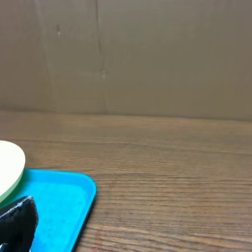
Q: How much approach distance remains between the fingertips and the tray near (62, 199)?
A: 7.6 inches
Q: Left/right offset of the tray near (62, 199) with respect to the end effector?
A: left: 4.9 inches
